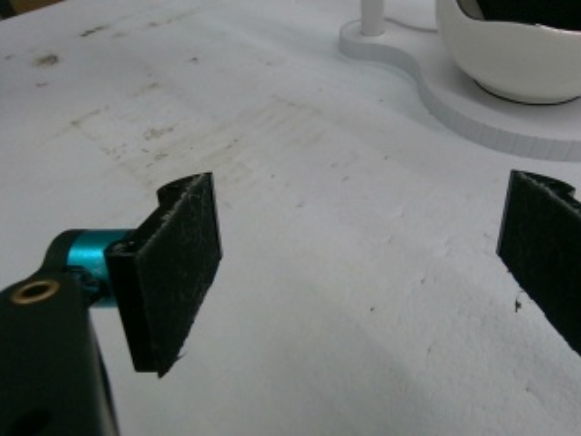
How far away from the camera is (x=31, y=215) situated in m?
0.250

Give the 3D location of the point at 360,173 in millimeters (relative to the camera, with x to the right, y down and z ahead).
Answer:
(42, -27, 233)

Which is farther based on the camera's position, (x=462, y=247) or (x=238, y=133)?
(x=238, y=133)

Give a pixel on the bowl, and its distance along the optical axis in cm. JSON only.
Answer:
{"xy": [560, 55], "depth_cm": 18.7}

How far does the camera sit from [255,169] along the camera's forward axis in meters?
0.249

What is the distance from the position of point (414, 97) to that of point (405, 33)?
81mm

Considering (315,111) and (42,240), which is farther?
(315,111)

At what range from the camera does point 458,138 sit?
0.242m

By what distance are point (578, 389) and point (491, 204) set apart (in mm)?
97

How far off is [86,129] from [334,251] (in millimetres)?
224

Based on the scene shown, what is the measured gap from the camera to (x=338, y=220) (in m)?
0.210

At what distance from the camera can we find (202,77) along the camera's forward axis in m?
0.346

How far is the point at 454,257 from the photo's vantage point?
18.3 cm

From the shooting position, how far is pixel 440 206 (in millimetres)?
207

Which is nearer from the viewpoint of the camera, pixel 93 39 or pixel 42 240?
pixel 42 240

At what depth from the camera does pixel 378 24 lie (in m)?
0.326

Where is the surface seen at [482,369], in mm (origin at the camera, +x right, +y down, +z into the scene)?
(74, 59, 146)

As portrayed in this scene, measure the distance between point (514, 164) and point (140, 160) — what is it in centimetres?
23.7
